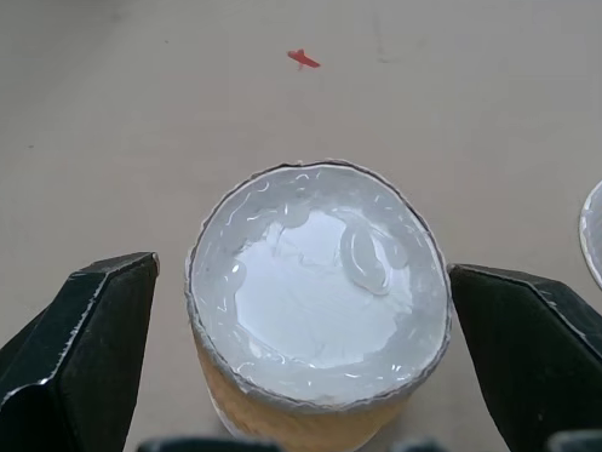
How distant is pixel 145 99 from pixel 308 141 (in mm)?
77

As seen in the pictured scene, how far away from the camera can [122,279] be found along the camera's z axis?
3.32 inches

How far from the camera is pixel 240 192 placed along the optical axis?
10.2cm

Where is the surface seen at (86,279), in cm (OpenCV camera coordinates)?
(-3.4, 0.8, 7.4)

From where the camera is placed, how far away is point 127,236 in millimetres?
185

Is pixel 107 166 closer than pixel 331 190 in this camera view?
No

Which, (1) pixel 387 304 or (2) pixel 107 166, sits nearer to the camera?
(1) pixel 387 304

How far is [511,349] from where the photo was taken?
0.085m

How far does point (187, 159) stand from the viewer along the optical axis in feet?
0.670

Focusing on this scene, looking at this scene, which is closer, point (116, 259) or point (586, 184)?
point (116, 259)

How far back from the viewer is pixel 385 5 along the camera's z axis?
0.831 feet

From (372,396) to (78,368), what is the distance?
48 millimetres

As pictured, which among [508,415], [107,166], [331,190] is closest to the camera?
[508,415]

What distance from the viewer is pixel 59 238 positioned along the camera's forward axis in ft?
0.600

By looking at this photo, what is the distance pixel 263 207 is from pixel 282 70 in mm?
145

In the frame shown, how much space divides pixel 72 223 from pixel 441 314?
154 millimetres

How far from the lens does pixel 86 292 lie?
70mm

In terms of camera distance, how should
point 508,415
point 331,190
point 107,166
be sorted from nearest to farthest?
point 508,415
point 331,190
point 107,166

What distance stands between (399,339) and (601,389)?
0.032 meters

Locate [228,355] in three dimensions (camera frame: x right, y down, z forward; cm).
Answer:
(-1.3, 2.3, 8.4)

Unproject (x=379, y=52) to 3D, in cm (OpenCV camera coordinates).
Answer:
(3.8, -8.4, 23.9)

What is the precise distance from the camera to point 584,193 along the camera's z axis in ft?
0.676

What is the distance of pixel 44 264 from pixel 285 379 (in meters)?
0.133
